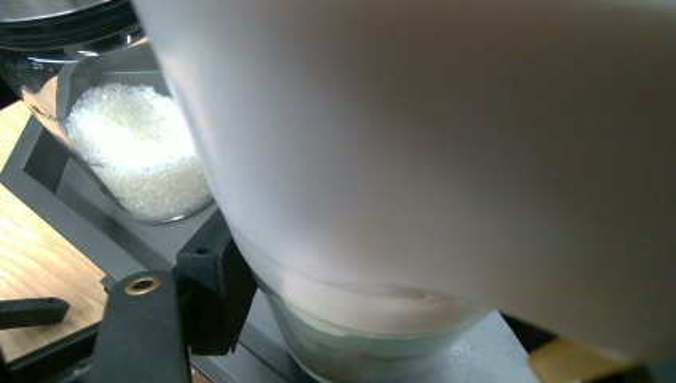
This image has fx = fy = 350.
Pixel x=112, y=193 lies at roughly 6 inches from the camera.
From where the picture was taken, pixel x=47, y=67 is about 4 inches away.
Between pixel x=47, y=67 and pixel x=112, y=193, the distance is 2 inches.
